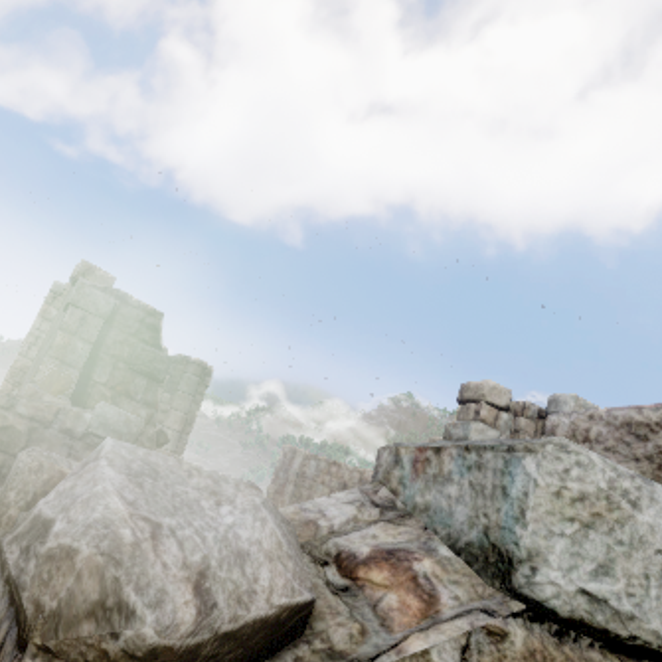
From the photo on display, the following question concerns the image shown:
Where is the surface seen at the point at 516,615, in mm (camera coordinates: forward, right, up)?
(2015, 471, -757)

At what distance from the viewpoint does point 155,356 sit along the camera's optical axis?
423 inches

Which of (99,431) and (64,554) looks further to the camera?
(99,431)

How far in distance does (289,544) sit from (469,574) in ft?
1.95

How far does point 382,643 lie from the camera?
1.86 metres

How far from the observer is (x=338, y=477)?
31.4m

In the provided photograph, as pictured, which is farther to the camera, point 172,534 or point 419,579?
point 419,579

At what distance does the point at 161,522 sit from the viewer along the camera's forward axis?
161 centimetres

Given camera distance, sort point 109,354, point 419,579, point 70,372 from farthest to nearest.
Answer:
point 109,354 → point 70,372 → point 419,579

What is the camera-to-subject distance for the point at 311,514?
247 cm

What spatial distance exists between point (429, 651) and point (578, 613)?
1.57 ft

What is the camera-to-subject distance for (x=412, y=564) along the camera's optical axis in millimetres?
2206

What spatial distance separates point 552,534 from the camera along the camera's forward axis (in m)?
2.08

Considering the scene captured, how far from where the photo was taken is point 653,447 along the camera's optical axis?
280 centimetres

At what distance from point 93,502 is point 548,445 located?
4.43 ft

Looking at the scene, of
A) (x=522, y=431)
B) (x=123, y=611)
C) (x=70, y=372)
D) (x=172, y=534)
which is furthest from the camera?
(x=522, y=431)

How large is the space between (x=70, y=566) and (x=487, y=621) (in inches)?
45.4

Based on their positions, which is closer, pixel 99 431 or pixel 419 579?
pixel 419 579

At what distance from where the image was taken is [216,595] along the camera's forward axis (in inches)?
61.1

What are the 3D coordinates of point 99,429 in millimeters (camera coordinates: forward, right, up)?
(5823, -2197, -923)

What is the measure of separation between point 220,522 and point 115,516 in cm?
31

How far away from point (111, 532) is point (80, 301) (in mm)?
9468

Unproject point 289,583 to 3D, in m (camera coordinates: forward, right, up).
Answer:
(1.77, -0.13, -0.64)
